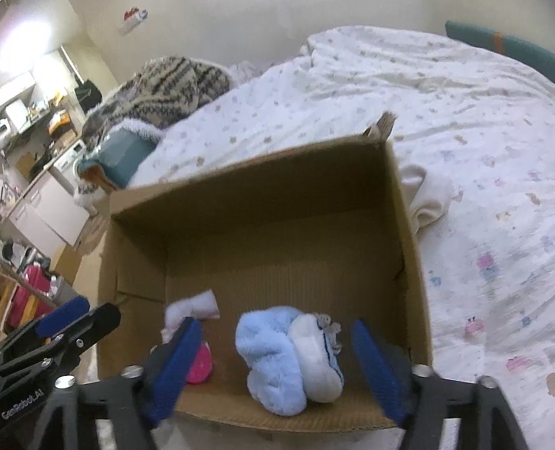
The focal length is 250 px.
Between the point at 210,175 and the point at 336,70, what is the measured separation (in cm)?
77.0

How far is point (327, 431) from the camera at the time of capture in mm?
100

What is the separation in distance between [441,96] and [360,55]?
1.896 feet

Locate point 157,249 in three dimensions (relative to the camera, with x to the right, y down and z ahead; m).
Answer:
(-0.154, 0.028, 0.295)

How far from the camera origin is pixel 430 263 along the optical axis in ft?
0.737

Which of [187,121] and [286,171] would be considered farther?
[187,121]

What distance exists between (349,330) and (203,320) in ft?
0.516

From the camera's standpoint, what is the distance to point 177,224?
0.867 feet

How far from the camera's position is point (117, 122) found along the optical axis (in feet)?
1.830

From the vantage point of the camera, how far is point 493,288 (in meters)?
0.175

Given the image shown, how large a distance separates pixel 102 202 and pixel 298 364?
0.900 metres

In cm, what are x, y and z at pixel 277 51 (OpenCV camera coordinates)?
(-0.3, -108.5, 128.8)

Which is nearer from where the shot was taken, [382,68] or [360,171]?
[360,171]

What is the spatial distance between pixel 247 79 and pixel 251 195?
110.0cm

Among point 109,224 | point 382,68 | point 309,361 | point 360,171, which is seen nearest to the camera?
point 309,361

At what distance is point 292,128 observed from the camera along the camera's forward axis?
55.2 centimetres

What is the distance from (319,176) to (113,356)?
26.3 cm

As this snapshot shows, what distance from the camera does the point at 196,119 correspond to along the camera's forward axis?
707 mm

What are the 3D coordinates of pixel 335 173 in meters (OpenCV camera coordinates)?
(0.045, -0.041, 0.191)

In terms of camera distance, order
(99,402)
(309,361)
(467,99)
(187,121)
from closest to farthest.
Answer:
(99,402) → (309,361) → (467,99) → (187,121)

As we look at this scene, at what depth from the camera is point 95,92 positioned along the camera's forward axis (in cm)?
218.5

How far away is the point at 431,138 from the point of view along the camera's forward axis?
351 millimetres
